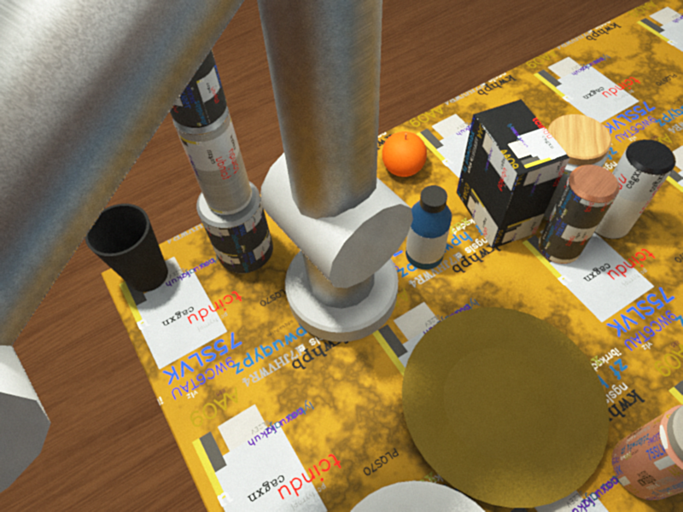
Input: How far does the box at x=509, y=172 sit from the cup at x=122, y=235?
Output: approx. 46.6 cm
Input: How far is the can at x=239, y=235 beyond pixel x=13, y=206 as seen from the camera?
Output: approx. 41.9 cm
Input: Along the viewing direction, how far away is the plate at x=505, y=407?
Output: approx. 59.3 cm
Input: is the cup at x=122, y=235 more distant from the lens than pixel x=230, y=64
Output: no
